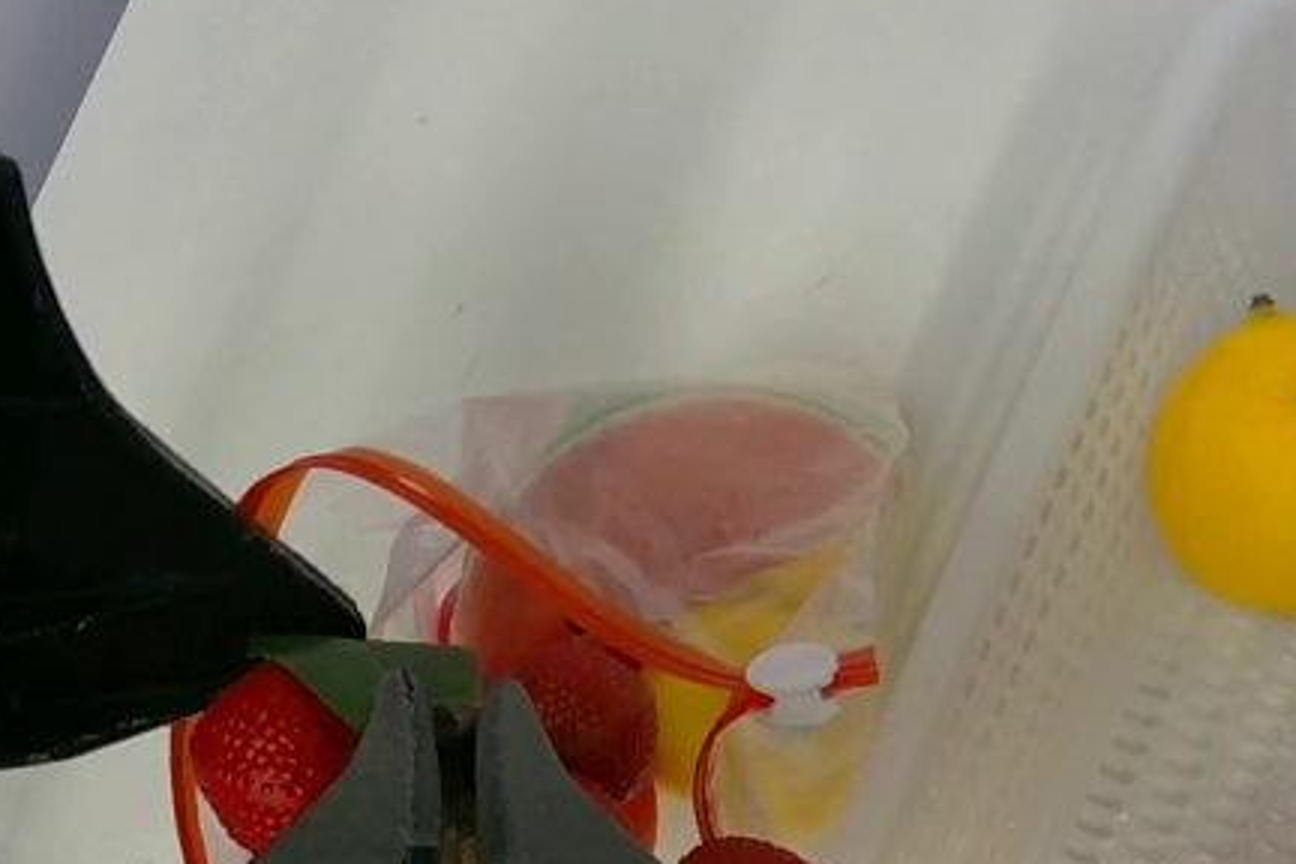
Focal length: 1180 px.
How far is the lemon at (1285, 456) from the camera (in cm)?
32.3
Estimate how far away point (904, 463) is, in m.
0.426
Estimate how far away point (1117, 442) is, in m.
0.330
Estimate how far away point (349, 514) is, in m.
0.516
